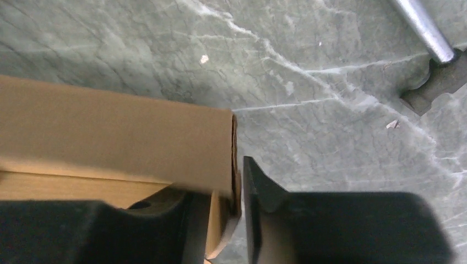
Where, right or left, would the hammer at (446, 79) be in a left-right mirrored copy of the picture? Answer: left
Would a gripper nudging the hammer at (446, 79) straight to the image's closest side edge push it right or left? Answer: right
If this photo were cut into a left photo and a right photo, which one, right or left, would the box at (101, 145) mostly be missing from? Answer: right
